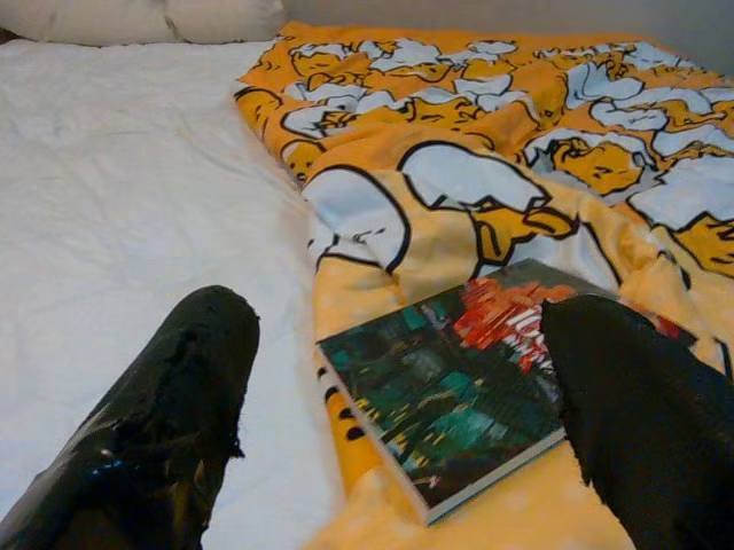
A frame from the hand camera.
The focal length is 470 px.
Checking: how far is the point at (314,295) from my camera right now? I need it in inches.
Roughly 15 in from the viewpoint.

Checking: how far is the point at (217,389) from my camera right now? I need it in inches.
Roughly 3 in from the viewpoint.

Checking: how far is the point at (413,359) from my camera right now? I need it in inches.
Roughly 12 in from the viewpoint.

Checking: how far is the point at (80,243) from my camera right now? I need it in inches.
Roughly 19 in from the viewpoint.

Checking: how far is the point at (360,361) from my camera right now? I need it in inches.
Roughly 12 in from the viewpoint.

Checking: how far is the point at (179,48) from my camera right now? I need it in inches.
Roughly 42 in from the viewpoint.

